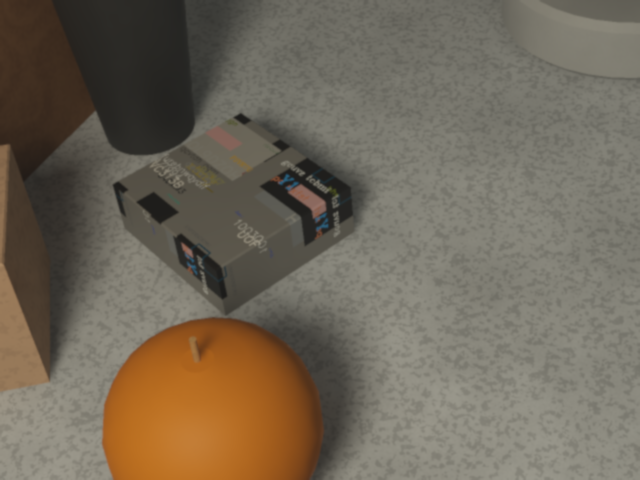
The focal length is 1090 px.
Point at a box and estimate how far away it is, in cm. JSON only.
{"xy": [235, 211], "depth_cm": 48.2}
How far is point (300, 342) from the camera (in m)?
0.461
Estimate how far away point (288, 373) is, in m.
0.370
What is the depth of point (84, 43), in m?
0.516
